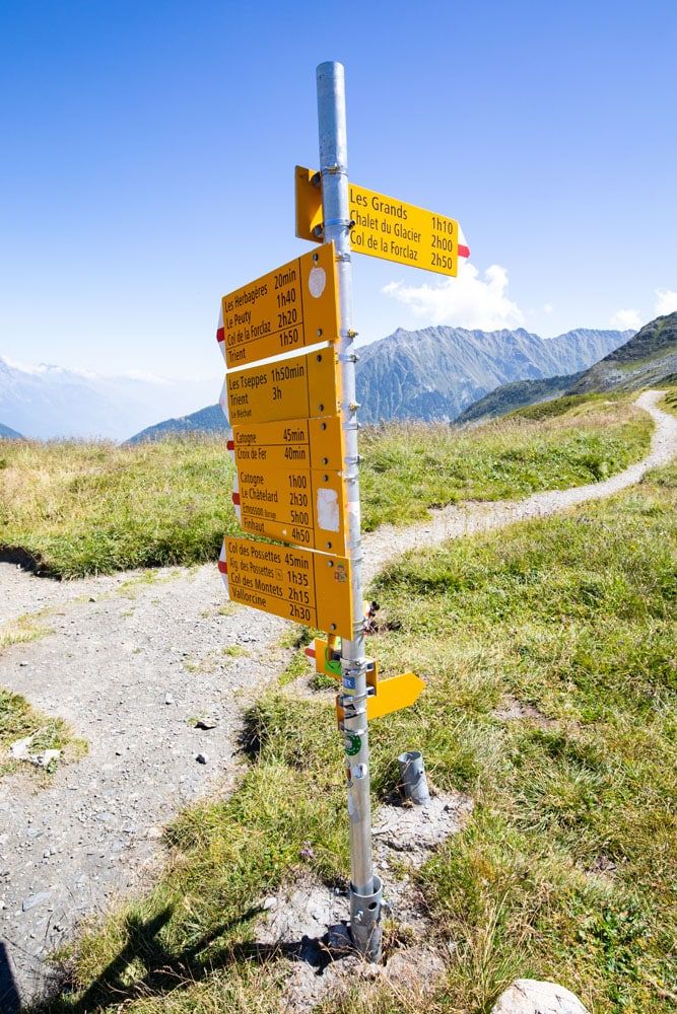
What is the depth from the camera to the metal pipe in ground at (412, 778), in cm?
353.5
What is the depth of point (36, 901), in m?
3.336
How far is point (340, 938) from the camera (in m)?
2.689
